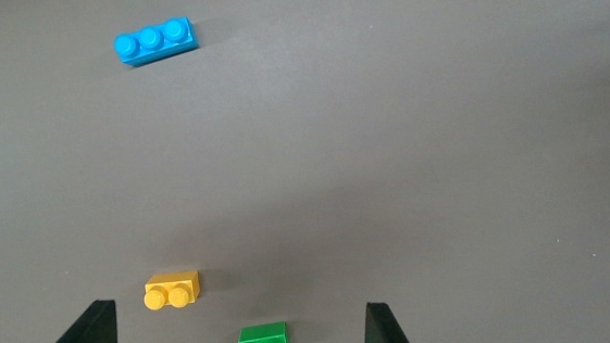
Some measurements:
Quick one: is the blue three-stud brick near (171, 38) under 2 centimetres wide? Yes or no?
no

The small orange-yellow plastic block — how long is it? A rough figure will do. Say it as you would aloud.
seven centimetres

